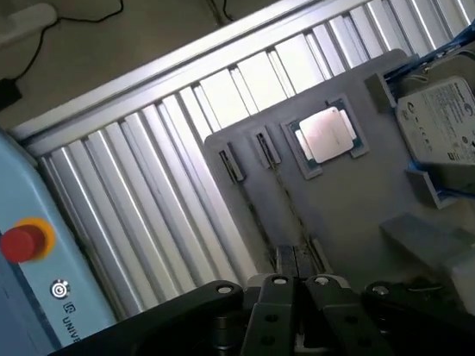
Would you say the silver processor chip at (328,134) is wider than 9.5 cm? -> no
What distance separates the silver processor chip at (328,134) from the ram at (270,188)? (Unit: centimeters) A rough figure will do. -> ~7 cm
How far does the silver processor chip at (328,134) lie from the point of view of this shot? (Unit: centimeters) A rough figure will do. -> I'd estimate 30 cm.
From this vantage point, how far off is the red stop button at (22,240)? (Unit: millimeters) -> 269 mm.
